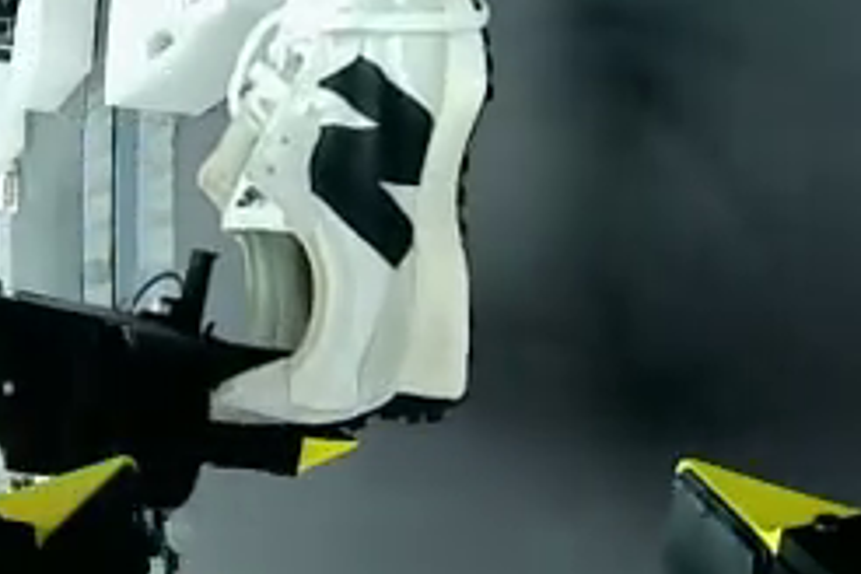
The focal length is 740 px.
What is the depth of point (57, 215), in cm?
174.4
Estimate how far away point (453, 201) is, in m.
0.37
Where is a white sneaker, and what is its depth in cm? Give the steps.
Pixel: (362, 82)
Edges: (213, 154), (461, 172)
Size in pixels = √((461 - 213)² + (172 - 154)²) = 249 px
Real size ≈ 12.5 cm
Distance from the camera = focal length · real size / size in pixels = 740 · 12.5 / 249 = 37.1 cm
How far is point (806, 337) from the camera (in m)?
0.36
